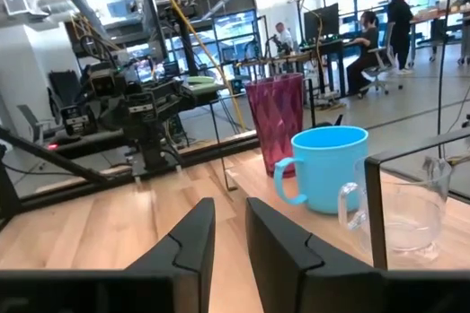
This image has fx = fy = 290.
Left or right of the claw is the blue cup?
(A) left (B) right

B

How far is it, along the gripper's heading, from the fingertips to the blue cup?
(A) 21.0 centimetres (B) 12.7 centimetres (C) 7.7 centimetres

A

